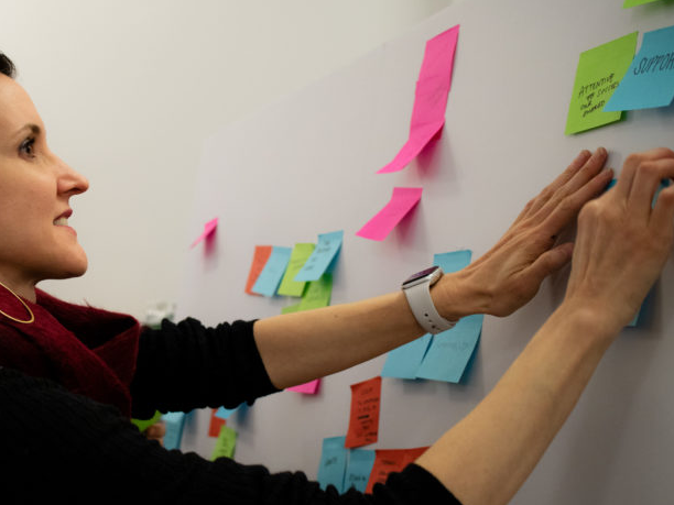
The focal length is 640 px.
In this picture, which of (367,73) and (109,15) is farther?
(109,15)

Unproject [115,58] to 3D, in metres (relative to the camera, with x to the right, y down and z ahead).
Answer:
(-0.76, -0.66, 2.14)

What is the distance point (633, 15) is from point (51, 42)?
1886mm

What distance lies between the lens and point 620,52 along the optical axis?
26.7 inches

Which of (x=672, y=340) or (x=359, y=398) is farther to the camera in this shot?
(x=359, y=398)

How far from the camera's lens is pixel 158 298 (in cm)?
219

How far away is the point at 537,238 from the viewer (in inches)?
27.3

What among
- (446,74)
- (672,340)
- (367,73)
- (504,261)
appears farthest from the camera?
(367,73)

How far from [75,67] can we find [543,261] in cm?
186

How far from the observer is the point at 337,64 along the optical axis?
8.54 ft

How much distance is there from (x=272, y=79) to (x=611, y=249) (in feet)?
6.69

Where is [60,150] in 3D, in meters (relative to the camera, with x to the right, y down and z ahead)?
(-0.90, -0.33, 2.04)

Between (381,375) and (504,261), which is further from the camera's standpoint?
(381,375)

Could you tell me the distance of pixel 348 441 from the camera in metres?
0.98

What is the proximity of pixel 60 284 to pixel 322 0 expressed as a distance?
150 centimetres

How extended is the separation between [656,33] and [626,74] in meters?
0.04

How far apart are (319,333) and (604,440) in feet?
1.20

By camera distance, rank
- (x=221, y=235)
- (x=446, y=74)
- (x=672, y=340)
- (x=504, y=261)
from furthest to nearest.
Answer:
1. (x=221, y=235)
2. (x=446, y=74)
3. (x=504, y=261)
4. (x=672, y=340)

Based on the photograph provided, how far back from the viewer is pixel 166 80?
2.25 meters

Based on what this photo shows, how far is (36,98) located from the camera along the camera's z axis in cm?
200

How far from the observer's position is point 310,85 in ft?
4.12

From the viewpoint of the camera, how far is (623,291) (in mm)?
585

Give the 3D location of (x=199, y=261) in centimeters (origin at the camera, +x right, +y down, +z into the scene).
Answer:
(-34, 2, 159)
